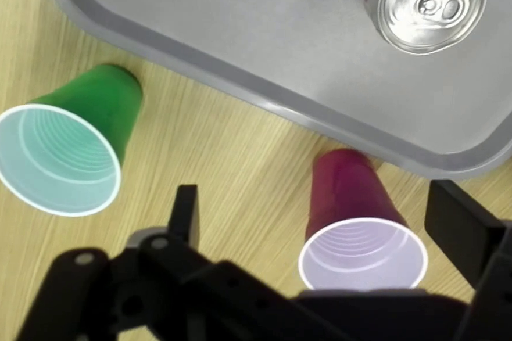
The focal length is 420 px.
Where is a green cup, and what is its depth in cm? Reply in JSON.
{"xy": [57, 139], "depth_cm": 34.9}
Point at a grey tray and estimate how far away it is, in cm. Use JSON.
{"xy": [243, 15], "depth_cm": 33.9}
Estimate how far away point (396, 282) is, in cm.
34.2
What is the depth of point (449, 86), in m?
0.353
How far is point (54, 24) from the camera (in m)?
0.361
